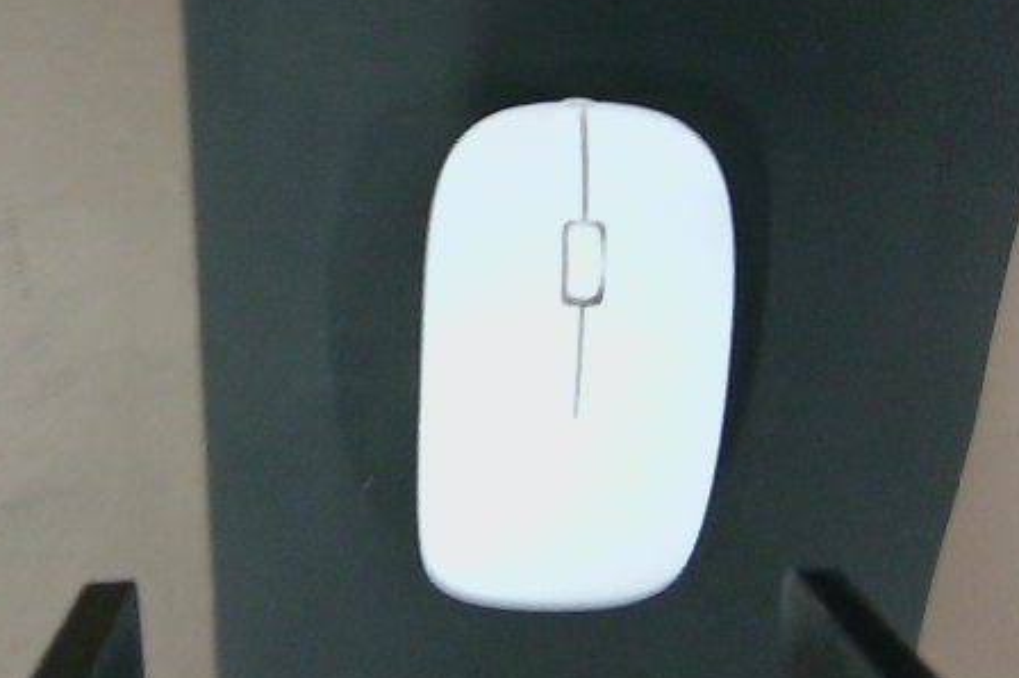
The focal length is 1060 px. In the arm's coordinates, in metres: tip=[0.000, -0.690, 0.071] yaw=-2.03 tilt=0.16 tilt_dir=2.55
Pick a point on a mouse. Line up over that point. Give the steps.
Mouse: pixel (578, 251)
Going straight down, the gripper lands at: (443, 450)
Error right in the picture ≈ 0.024 m
Error up in the picture ≈ 0.041 m
Picture right, in the arm's axes = (cos(yaw), sin(yaw)) = (cos(-2.03), sin(-2.03)) = (-0.443, -0.896)
Picture up, in the arm's axes = (-sin(yaw), cos(yaw)) = (0.896, -0.443)
Move = error right × picture right + error up × picture up = 0.024 × (-0.443, -0.896) + 0.041 × (0.896, -0.443) = (0.026, -0.040) m
Target = tip + move = (0.000, -0.690) + (0.026, -0.040) = (0.026, -0.730) m
Distance to move = √(0.026² + (-0.040)²) = 0.048 m
Lined up to begin with (within 0.02 m)? 0.048 ≥ 0.02, so no
